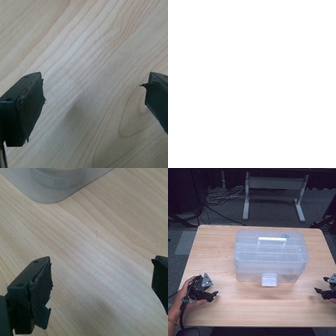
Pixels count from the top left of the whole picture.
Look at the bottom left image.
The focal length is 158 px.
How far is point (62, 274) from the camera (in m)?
0.140
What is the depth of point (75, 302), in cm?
13.2
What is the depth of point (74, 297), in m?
0.133
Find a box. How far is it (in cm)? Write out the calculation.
Pixel: (56, 182)
Edge pixels: (34, 178), (83, 178)
Size in the image = 83 − 34 = 49 px
Physical size ≈ 5.8 cm
Depth = focal length × physical size ÷ size in the image = 158 × 5.8 ÷ 49 = 18.7 cm
